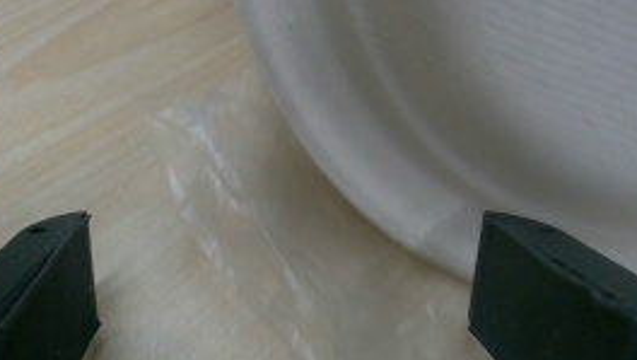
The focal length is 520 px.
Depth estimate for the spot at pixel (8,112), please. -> 12.2 centimetres
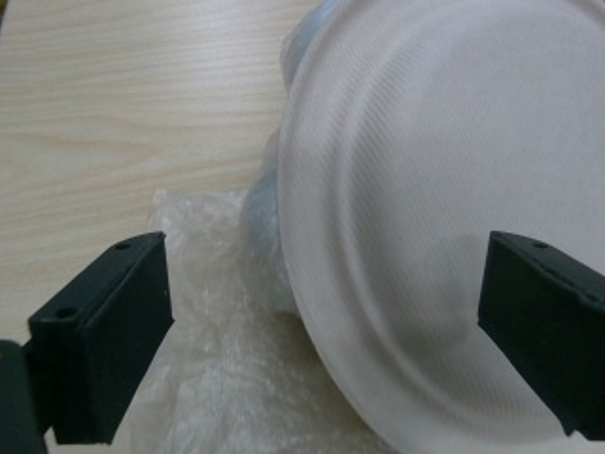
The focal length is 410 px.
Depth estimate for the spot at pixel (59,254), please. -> 15.7 centimetres
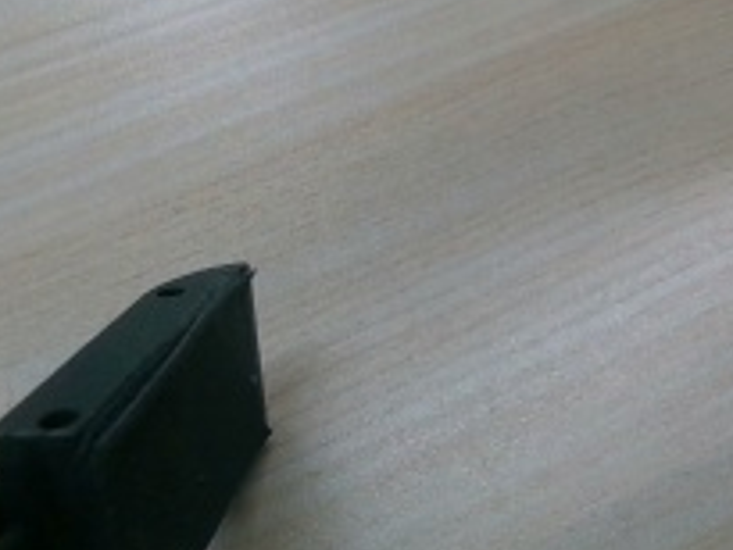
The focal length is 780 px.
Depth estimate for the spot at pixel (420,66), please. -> 13.0 centimetres
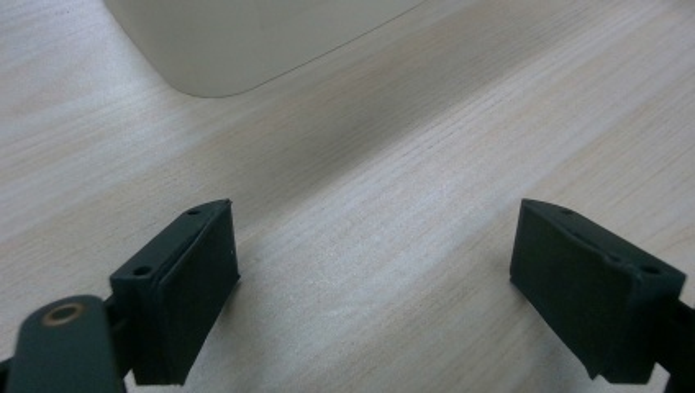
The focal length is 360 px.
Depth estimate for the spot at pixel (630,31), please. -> 16.1 centimetres
